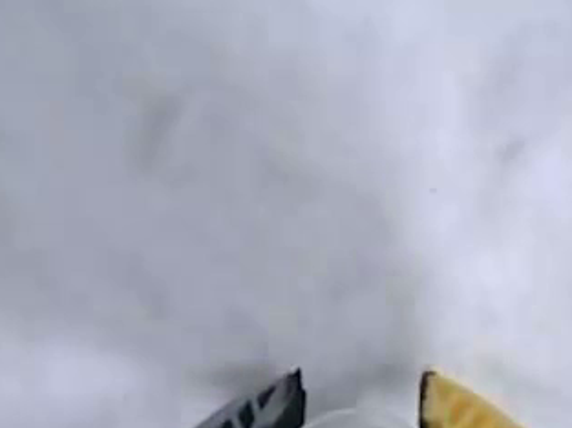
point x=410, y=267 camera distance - 13.2cm
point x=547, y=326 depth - 13.2cm
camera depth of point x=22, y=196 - 13.7cm
